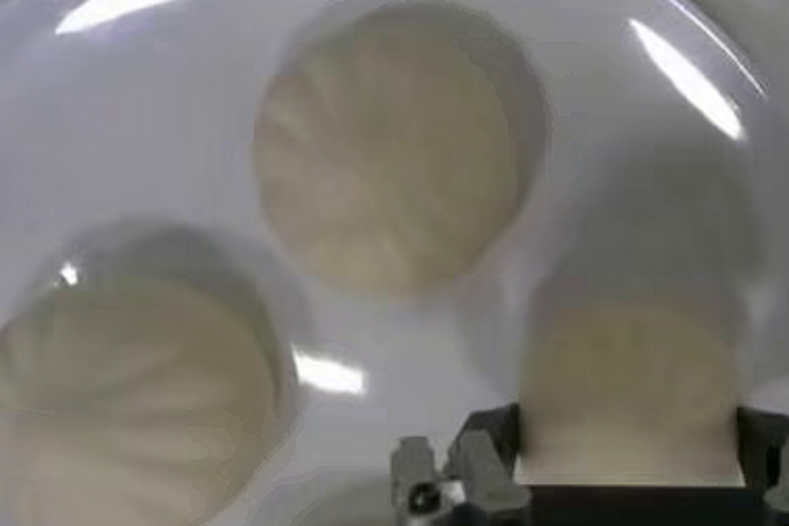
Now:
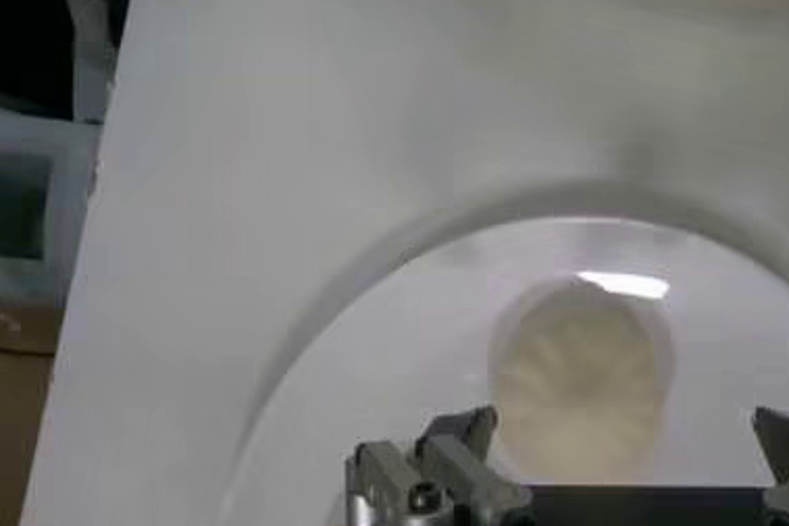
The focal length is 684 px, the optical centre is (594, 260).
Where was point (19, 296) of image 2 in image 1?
out of view
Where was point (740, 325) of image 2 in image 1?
[648, 94]
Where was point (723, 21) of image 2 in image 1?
out of view
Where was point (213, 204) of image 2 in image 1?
out of view
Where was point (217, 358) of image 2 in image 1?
out of view
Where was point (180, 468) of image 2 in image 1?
out of view
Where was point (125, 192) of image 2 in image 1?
out of view
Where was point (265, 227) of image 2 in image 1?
out of view
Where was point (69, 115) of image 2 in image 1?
out of view
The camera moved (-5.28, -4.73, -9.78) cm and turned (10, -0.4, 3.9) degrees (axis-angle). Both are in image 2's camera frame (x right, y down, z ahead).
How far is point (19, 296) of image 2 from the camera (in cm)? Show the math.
In image 1: out of view, so can't triangulate
Estimated depth ≈ 79.4 cm
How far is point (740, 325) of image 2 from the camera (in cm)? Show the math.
In image 1: (648, 94)
Lens distortion: small
Without the rotation = (648, 94) rotated by (-10, 0.4, -3.9) degrees = (644, 213)
Disparity in y = 213 − 325 = -112 px
Pixels from centre = 213 − 260 = -47 px
Depth = (focal length × move down − pixels from centre × move ahead) / disparity = (684 × (-4.73) − (-47) × (-9.78)) / (-112) = (-3235.32 − 459.66) / (-112) = -3694.98 / (-112) = 33.0 cm
